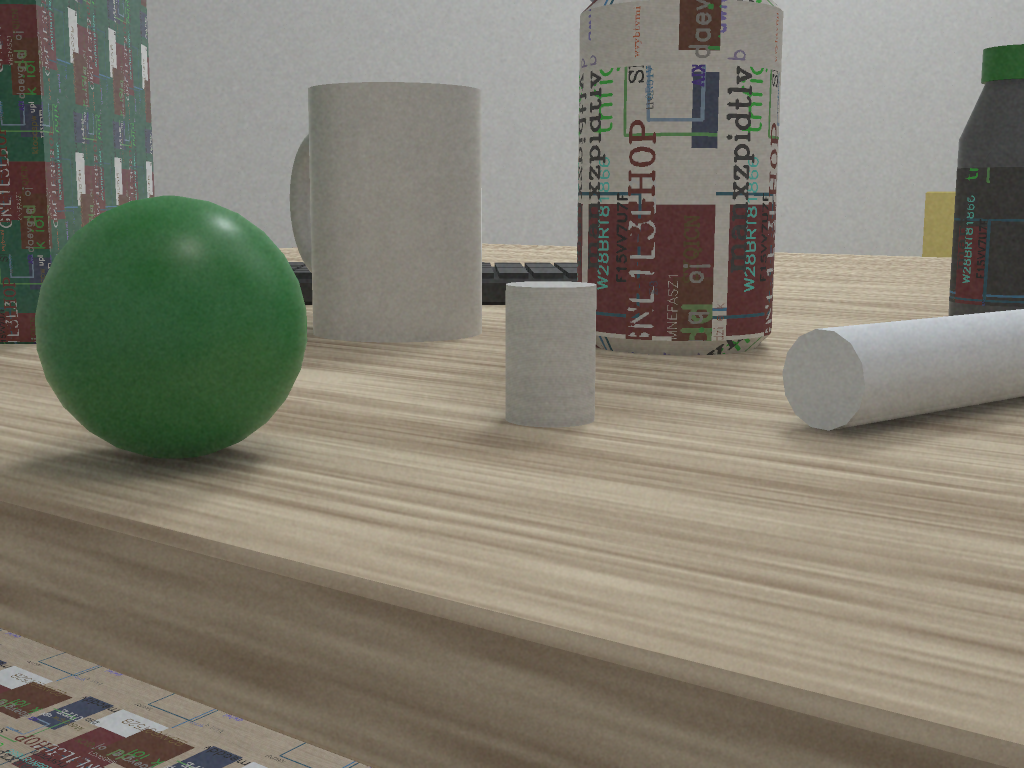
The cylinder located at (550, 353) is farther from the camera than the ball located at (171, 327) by 63 mm.
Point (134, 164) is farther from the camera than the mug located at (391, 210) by 118 mm.
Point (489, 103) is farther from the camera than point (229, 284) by 3324 mm.
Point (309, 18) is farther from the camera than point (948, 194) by 904 mm.
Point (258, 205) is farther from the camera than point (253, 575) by 3618 mm.
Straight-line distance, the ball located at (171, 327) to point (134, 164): 384 mm.
